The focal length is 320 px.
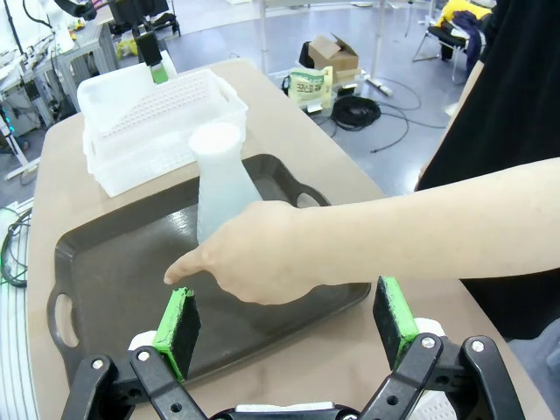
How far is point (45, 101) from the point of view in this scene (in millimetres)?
1770

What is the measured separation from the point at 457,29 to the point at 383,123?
1.447m

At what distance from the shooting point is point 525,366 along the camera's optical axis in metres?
1.003

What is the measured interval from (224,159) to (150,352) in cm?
22.5

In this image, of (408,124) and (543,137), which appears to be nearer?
(543,137)

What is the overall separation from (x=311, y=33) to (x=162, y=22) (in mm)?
1872

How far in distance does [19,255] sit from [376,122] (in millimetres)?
2072

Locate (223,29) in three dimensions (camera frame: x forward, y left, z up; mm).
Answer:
(3491, 724, 2404)

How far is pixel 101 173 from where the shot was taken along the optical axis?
44.4cm

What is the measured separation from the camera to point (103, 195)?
0.505 metres

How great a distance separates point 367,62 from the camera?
8.839 feet

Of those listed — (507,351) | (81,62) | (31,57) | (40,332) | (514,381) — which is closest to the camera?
(514,381)

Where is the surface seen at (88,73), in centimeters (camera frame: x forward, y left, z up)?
(221.0, 167.3, 126.4)

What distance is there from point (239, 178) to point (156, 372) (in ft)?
0.863

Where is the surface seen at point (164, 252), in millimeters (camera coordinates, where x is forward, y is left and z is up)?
(422, 161, -47)

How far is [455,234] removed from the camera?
7.16 inches

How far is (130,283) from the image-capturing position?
15.47 inches

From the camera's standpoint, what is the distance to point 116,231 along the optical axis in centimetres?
44.4

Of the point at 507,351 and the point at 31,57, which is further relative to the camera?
the point at 31,57

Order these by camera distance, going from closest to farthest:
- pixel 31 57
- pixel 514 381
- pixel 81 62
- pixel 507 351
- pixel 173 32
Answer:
pixel 514 381, pixel 507 351, pixel 31 57, pixel 81 62, pixel 173 32

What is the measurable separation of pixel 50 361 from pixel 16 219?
560 millimetres

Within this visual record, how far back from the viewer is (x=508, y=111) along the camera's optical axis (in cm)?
28.0

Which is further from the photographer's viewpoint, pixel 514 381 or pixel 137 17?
pixel 137 17
